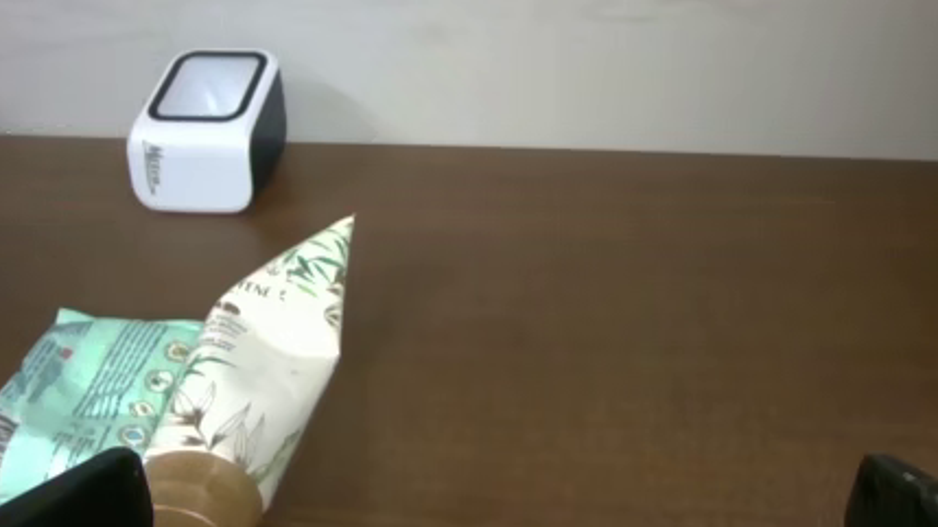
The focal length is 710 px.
<question>Advance the TCP 0.1 m along its approach direction: would it remain short of the teal-and-white packet?</question>
<answer>yes</answer>
<question>Does the teal-and-white packet appear on the left or right relative to the tool tip?</question>
<answer>left</answer>
